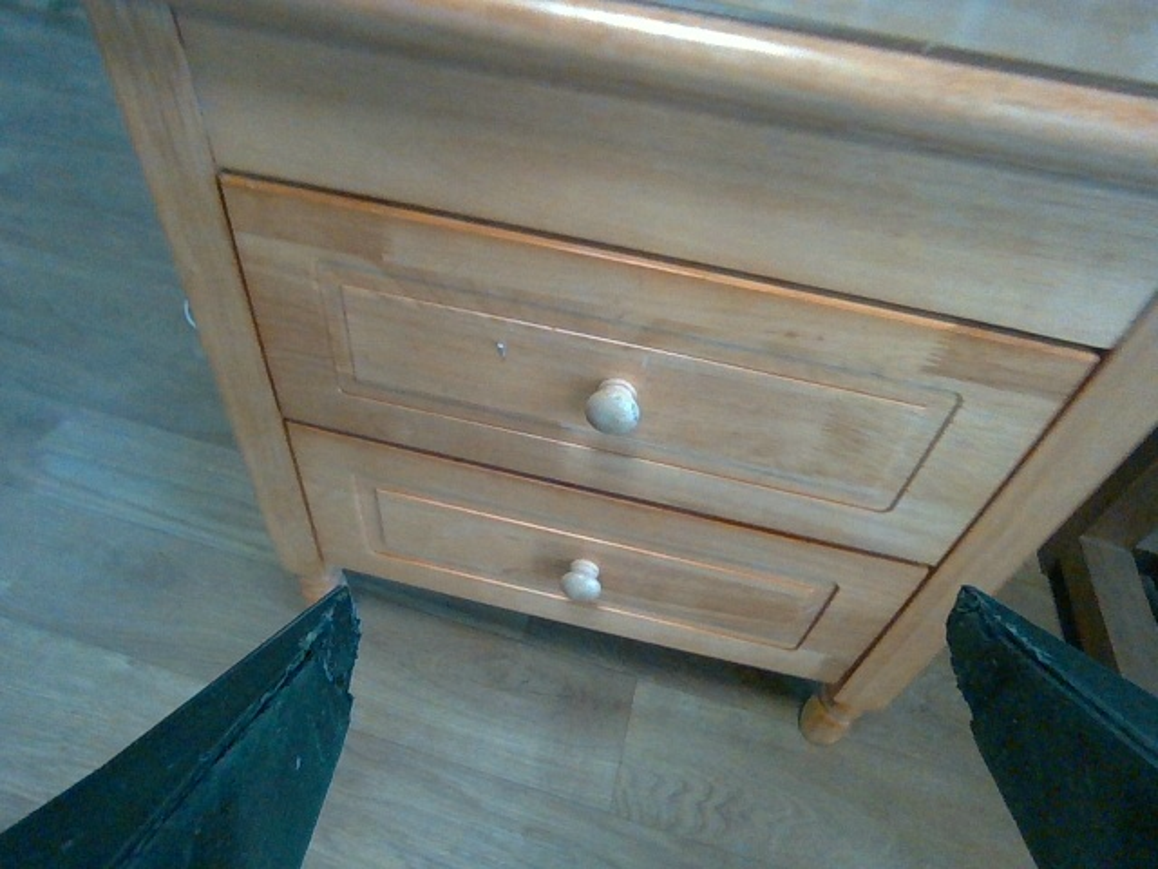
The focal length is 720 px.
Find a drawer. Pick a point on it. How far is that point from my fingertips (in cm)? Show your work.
Where the fingertips would meet: pixel (636, 605), depth: about 10.0 cm
Drawer: pixel (447, 525), depth: about 45.2 cm
Ahead = object depth - fingertip depth = 45.2 - 10.0 = 35.2 cm
Right of the fingertips: about -9.1 cm
Down from the fingertips: about 2.9 cm
Straight-line distance = sqrt(ahead^2 + right^2 + down^2) = sqrt(35.2^2 + (-9.1)^2 + 2.9^2) = 36.5 cm
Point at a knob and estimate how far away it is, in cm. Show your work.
Pixel: (612, 408)
Edge pixels: (612, 379), (612, 433)
Span in the image = 433 - 379 = 54 px
True span: about 2.5 cm
Distance = focal length * true span / span in the image = 720 * 2.5 / 54 = 33.3 cm
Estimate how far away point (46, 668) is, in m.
0.56
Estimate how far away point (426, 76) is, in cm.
25.2
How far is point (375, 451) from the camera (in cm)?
41.4
